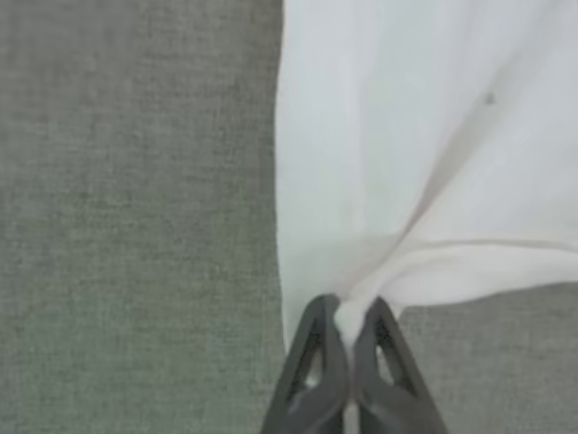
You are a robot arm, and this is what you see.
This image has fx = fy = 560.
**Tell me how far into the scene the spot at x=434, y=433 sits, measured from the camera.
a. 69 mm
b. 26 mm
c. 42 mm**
a

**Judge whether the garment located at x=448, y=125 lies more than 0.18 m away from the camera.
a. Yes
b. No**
b

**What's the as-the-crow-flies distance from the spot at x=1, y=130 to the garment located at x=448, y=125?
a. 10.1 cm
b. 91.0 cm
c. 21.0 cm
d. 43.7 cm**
a

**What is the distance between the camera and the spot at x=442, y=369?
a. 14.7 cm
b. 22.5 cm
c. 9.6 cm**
a

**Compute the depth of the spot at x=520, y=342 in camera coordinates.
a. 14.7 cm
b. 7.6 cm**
a

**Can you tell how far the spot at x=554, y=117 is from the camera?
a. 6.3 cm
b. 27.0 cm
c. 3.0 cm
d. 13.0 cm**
d

